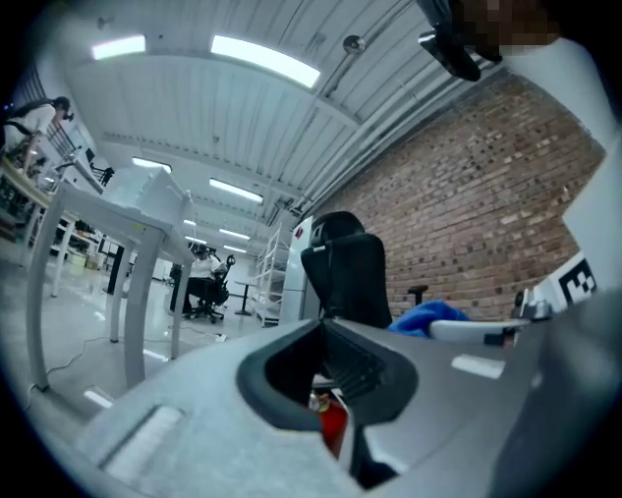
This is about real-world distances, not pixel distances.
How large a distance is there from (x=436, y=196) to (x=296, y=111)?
200.4cm

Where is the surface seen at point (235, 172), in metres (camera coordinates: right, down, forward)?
(-1.513, -1.523, 2.579)

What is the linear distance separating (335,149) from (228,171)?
2.07 m

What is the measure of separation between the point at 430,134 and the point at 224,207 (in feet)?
15.45

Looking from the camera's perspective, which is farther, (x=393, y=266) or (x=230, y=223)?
(x=230, y=223)

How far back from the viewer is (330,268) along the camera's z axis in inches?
24.87

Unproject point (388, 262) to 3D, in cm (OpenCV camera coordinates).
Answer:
(70.6, 12.7, 124.9)

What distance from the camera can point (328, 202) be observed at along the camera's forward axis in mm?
2642

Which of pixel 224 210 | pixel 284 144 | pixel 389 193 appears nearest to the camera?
pixel 389 193

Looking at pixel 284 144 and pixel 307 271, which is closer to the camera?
pixel 307 271

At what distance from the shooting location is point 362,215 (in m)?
1.74

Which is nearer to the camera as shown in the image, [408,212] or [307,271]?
[307,271]

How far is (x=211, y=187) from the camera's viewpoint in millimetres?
3139

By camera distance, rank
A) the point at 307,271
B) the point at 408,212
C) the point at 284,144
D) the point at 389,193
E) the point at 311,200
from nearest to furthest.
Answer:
the point at 307,271 → the point at 408,212 → the point at 389,193 → the point at 284,144 → the point at 311,200

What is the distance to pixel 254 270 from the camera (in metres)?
4.54

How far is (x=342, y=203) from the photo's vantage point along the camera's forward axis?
87.51 inches

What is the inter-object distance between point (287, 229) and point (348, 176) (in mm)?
1617

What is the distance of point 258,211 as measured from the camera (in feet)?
13.38

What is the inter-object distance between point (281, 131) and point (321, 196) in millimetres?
1325

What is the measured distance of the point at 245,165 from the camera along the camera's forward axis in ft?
8.54

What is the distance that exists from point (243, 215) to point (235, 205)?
37.4 cm

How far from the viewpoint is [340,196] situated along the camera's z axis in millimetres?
2332

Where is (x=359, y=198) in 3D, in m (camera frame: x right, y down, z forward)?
(0.643, -0.675, 1.867)
